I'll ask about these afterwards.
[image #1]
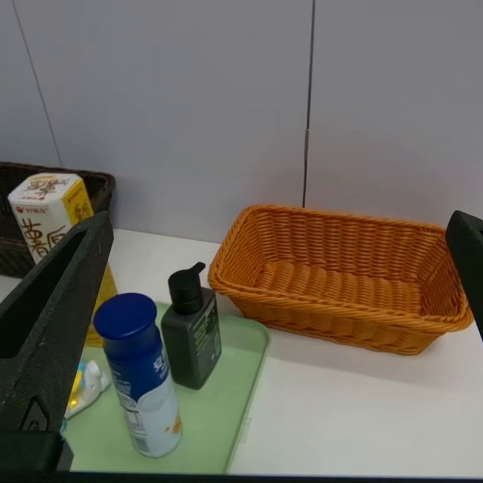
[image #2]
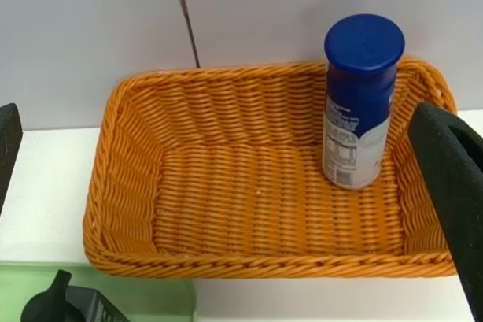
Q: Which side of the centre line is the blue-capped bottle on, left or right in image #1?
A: Left
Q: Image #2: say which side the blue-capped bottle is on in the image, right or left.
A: Right
